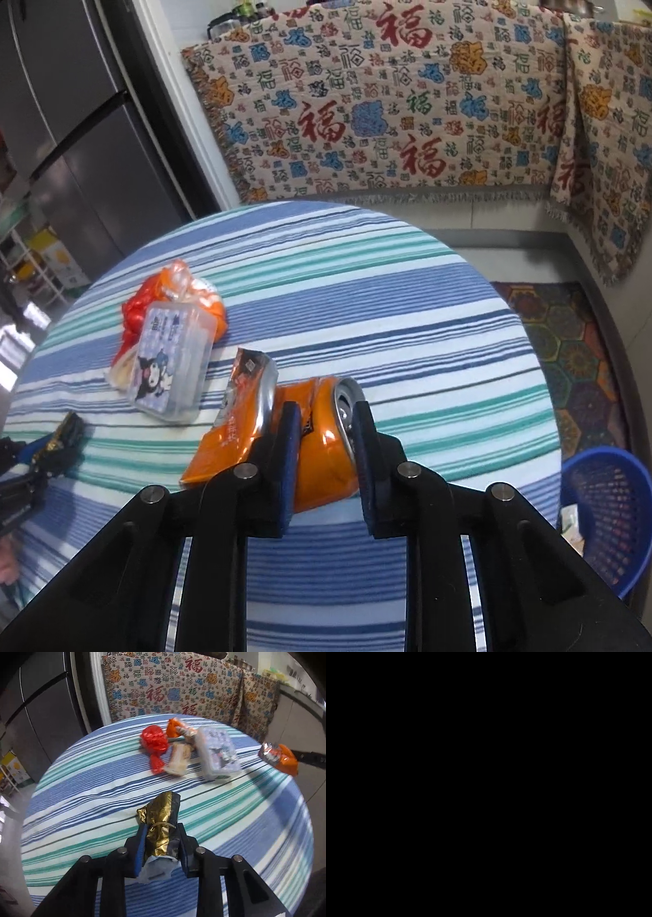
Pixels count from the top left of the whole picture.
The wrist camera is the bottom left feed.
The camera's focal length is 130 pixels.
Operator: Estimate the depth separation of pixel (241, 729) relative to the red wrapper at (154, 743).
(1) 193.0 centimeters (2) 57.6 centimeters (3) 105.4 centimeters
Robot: (2) 57.6 centimeters
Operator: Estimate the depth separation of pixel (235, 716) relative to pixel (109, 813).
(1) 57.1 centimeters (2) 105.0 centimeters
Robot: (1) 57.1 centimeters
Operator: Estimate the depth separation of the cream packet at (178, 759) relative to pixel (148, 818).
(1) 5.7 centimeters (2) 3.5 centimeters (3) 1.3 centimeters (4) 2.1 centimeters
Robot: (1) 5.7 centimeters
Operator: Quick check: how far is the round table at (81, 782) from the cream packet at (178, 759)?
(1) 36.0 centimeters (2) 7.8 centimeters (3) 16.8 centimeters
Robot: (3) 16.8 centimeters
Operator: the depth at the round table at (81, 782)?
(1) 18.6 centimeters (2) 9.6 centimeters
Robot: (1) 18.6 centimeters
